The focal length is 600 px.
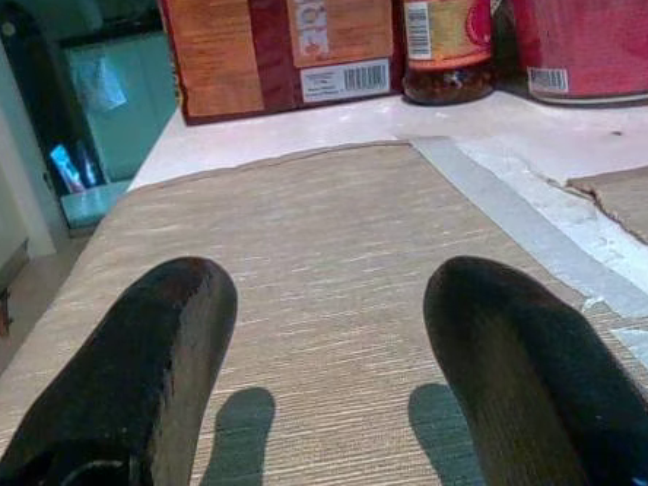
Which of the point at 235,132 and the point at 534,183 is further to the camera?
the point at 235,132

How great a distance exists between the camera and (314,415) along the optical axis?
15.1cm

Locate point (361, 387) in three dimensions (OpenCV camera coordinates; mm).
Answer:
(10, 38, 158)

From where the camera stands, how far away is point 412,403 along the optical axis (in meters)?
0.150

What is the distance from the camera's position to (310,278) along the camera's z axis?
0.214 metres

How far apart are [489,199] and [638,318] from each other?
96mm

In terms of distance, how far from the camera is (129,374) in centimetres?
6.7

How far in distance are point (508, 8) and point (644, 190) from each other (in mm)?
212

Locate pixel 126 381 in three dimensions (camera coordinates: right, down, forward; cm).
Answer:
(-2.3, 1.6, 6.5)

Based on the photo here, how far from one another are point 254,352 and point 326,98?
29.9 centimetres

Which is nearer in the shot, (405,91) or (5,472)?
(5,472)

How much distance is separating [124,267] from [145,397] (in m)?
0.193

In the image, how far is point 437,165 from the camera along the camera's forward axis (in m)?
0.295

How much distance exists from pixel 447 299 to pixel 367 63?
355 mm

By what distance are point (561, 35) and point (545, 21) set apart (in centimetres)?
1.3

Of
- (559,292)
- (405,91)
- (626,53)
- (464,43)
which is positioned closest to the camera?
(559,292)

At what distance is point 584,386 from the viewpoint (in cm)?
6.7

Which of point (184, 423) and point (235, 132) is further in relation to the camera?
point (235, 132)

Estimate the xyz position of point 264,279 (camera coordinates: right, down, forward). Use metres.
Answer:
(-0.023, 0.013, 0.219)

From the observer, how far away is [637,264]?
19.2 cm

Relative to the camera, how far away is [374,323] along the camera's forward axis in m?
0.183

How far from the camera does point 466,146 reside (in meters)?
0.318

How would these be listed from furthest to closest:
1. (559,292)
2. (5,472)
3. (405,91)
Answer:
(405,91) → (559,292) → (5,472)
